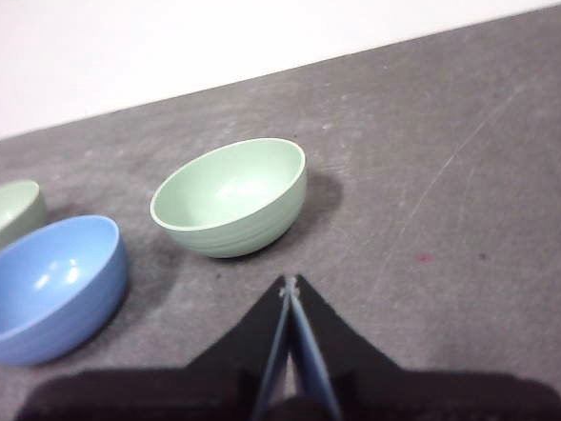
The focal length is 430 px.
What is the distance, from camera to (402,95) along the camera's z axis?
0.527m

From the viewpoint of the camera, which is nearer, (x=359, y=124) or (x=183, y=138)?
(x=359, y=124)

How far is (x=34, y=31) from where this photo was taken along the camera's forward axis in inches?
31.80

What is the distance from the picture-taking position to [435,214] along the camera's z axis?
0.329 meters

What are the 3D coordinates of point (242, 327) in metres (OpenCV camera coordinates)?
(-0.008, 0.026, 0.097)

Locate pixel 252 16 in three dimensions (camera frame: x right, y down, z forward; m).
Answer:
(-0.047, -0.329, 0.727)

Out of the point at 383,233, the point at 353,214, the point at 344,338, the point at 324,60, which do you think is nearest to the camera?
the point at 344,338

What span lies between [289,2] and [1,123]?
68.0cm

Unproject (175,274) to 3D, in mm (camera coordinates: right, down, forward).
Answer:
(-90, 55, 371)

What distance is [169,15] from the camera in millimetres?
750

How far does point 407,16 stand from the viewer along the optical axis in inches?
27.01

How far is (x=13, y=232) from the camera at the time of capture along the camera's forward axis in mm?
434

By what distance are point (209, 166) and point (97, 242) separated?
0.120 metres

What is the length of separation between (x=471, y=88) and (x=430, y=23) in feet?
0.845

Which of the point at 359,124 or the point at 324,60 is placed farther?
the point at 324,60

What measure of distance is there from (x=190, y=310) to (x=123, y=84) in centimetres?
65.1

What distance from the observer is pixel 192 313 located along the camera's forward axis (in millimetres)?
324

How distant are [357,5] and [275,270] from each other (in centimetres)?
53.4

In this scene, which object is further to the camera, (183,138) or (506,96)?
(183,138)

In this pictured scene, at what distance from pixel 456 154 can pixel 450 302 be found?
0.571 ft

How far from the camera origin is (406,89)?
1.775ft

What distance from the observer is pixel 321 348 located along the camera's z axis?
87 mm

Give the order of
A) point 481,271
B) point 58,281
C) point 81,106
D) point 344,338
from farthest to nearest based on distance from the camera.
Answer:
point 81,106 → point 58,281 → point 481,271 → point 344,338
